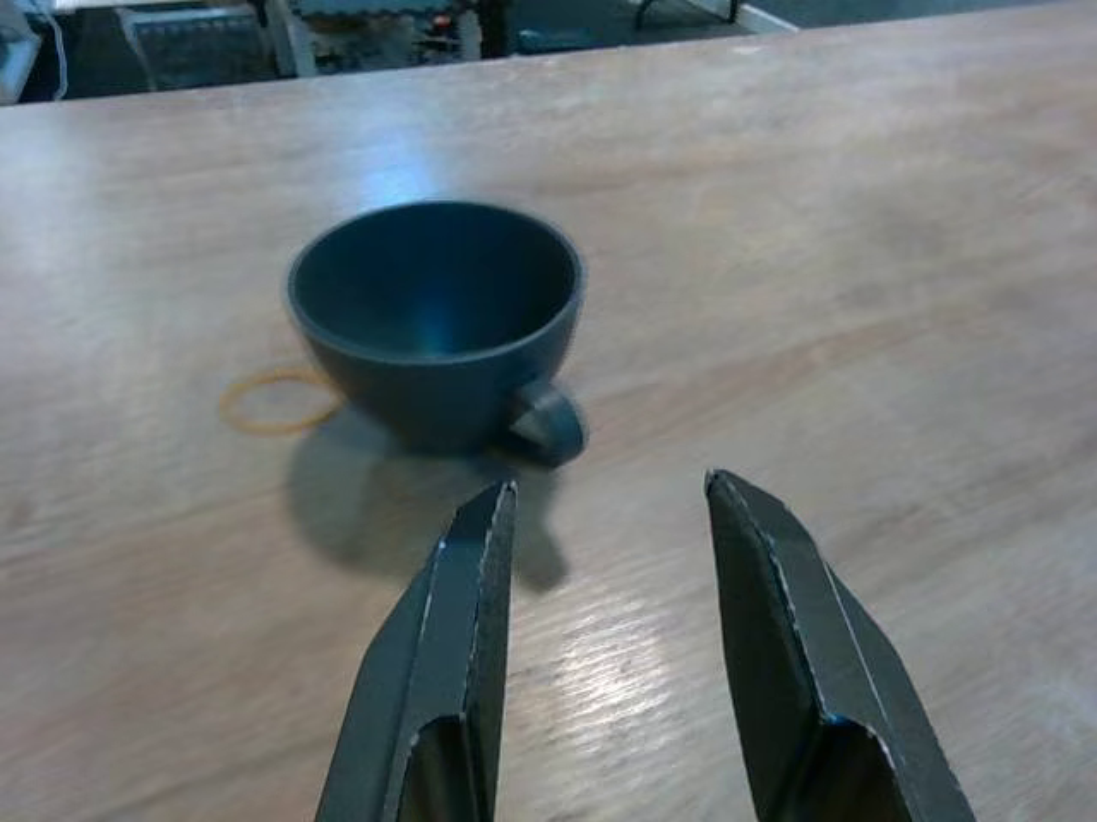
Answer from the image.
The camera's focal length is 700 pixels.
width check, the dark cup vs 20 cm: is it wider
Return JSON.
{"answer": false}

